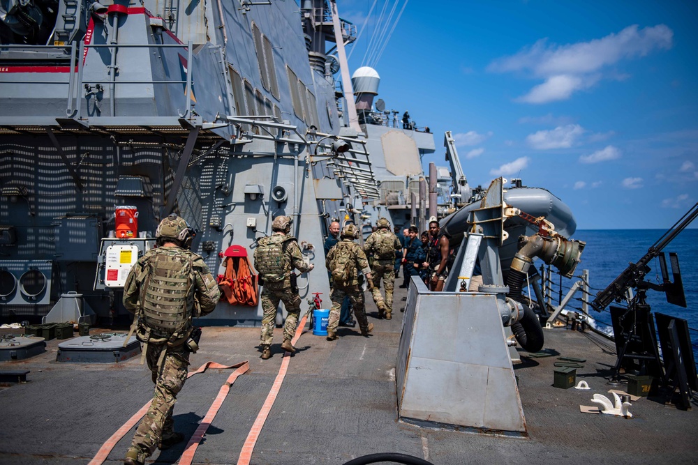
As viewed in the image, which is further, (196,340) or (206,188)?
(206,188)

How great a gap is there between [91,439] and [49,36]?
802 cm

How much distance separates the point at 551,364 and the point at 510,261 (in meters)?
4.65

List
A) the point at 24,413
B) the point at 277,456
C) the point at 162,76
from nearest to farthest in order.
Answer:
the point at 277,456, the point at 24,413, the point at 162,76

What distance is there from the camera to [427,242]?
38.8ft

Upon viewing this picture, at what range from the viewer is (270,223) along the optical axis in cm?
882

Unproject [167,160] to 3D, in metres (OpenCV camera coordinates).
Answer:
(-2.71, -1.08, 8.05)

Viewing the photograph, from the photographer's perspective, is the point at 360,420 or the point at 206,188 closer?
the point at 360,420

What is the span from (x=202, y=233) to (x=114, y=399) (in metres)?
4.01

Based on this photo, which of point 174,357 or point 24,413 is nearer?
point 174,357

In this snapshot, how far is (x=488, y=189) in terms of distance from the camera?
702 centimetres

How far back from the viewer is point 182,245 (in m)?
4.09

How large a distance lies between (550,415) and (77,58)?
306 inches

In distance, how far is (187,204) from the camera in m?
8.49

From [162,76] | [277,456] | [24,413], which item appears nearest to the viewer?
[277,456]

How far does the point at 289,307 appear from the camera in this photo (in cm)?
699

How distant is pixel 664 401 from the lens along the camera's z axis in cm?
538

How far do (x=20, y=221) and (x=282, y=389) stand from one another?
5420 mm

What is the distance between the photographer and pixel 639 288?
20.0 feet

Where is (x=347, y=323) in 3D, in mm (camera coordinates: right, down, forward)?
(-18, 1551, 9195)

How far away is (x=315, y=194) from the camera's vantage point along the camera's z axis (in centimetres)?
923

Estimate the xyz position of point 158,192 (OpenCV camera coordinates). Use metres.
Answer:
(-2.83, -0.60, 7.96)

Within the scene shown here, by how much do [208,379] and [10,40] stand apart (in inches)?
287
